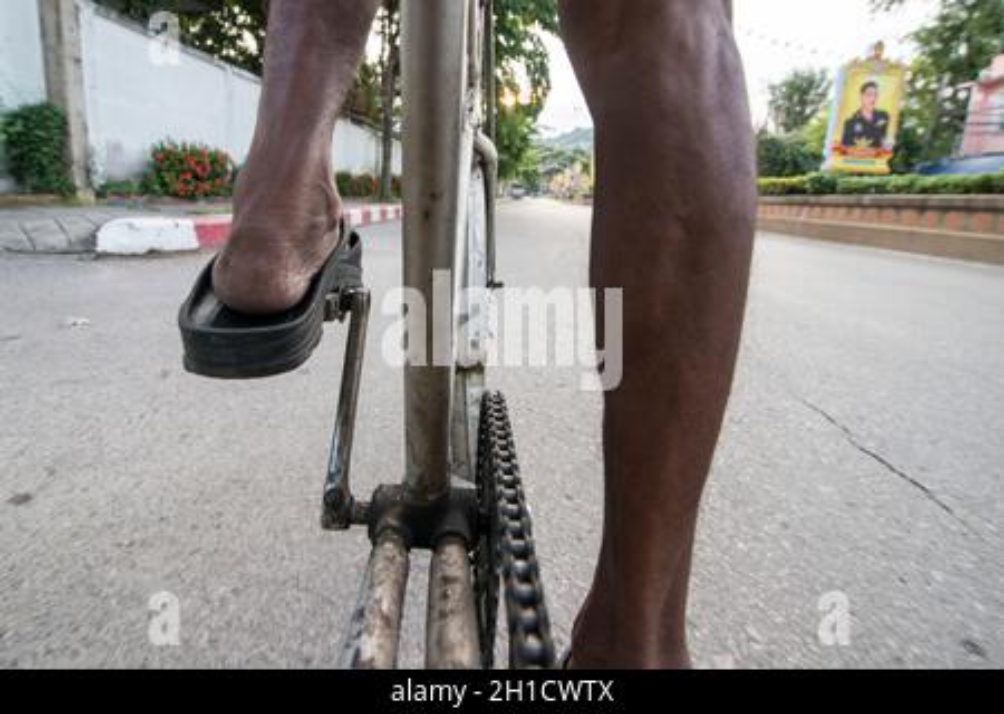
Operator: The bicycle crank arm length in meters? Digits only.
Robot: 0.166
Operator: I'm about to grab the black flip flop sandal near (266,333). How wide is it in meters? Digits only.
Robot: 0.088
